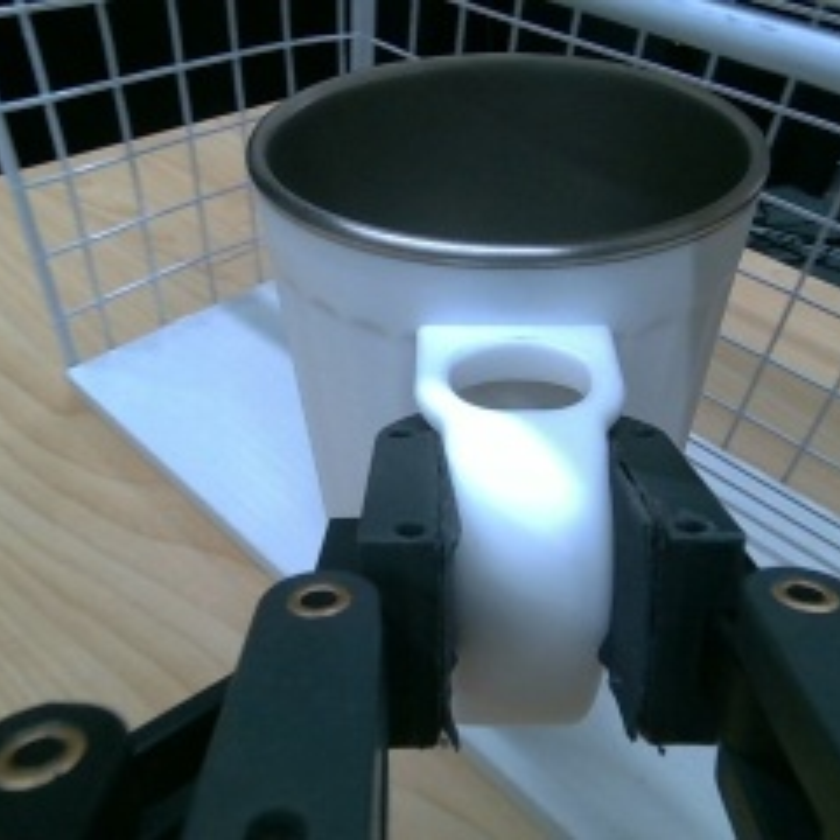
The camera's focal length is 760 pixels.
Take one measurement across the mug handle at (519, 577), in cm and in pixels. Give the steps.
Real size: about 5.0 cm
Edges: (519, 327), (519, 722)
Size in pixels = 722 - 327 = 395 px
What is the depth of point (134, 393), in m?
0.285
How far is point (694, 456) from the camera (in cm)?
28.4
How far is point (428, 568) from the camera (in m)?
0.070
